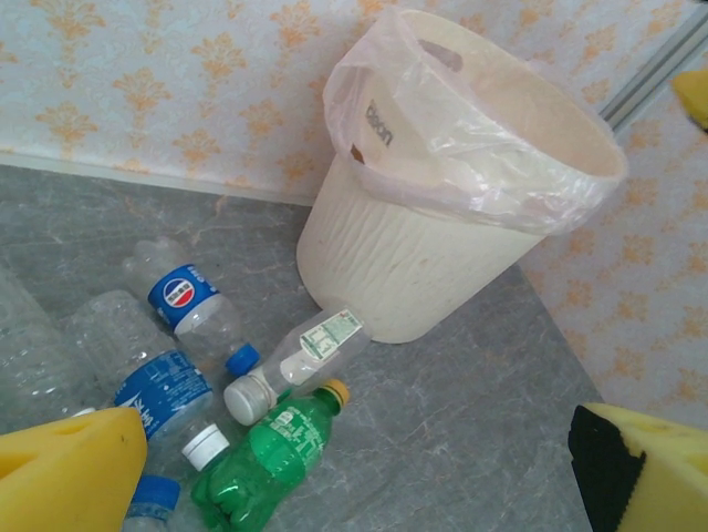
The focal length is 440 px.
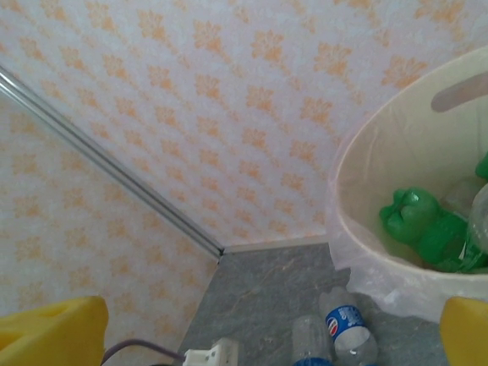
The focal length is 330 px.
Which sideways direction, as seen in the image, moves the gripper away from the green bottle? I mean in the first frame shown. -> right
